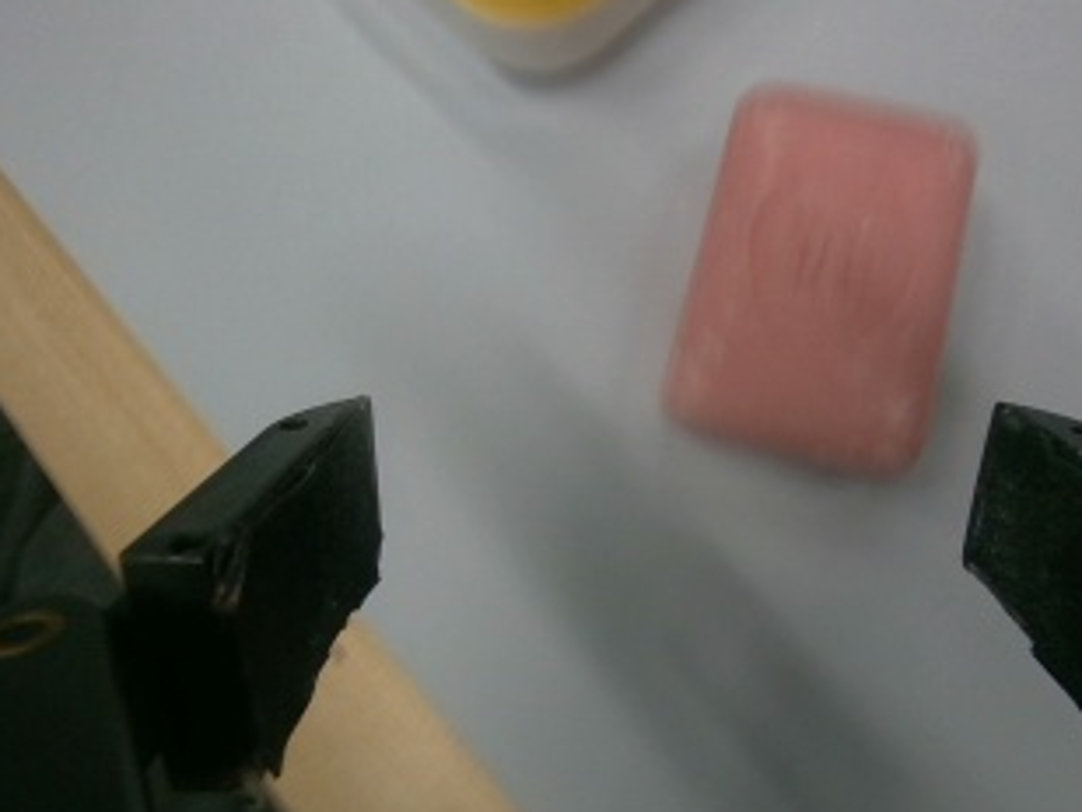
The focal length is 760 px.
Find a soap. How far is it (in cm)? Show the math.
Location: (824, 278)
Opposite edges: (784, 456), (873, 103)
Span in pixels = sqrt((873 - 784)^2 + (456 - 103)^2) = 364 px
Actual span: about 7.8 cm
Distance from the camera = focal length * actual span / span in pixels = 760 * 7.8 / 364 = 16.3 cm
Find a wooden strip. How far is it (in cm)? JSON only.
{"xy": [33, 341], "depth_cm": 19.8}
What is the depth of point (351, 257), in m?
0.19
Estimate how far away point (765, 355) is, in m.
0.15
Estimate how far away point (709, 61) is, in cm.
19.6
